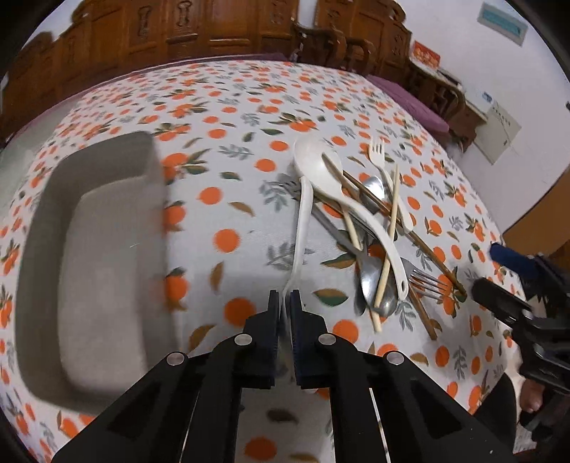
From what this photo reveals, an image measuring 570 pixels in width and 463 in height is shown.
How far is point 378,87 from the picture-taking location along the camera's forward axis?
0.77 m

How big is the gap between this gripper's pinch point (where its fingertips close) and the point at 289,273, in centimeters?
3.4

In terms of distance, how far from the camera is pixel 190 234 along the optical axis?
0.16m

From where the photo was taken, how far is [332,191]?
0.630 ft

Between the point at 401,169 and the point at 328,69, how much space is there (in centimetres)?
47.5

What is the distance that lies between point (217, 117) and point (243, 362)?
0.953 feet

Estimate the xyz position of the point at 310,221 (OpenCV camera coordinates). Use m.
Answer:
(0.022, -0.018, 0.189)

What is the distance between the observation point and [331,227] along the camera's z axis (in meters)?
0.19

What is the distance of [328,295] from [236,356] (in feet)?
0.33

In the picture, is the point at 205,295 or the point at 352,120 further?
the point at 352,120

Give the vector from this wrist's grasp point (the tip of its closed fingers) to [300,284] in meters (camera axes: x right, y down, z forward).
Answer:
(0.012, -0.004, 0.029)

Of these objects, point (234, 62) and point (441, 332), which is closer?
point (441, 332)

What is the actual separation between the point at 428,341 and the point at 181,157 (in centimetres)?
30.4

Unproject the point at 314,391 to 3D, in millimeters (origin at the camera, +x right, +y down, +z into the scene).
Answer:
(20, 100, 122)

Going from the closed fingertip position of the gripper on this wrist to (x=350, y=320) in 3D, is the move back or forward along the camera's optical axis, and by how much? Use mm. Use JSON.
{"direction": "forward", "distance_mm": 21}

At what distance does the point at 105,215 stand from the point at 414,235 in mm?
306

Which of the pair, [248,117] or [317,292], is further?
[248,117]

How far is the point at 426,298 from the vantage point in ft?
0.56

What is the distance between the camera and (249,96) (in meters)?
0.30

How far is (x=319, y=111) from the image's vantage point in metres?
0.30

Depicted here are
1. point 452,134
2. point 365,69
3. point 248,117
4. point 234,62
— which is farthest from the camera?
point 452,134

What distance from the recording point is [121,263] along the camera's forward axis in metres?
0.14

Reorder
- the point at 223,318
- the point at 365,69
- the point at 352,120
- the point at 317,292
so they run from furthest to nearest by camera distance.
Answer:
the point at 365,69
the point at 352,120
the point at 317,292
the point at 223,318

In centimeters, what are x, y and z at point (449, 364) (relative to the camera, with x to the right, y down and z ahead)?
(15.6, 11.5, 13.9)

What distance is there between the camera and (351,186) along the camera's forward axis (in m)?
0.21

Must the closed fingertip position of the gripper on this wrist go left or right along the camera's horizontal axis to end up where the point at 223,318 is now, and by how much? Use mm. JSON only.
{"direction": "left", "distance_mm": 41}

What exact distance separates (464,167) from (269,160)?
1.83 m
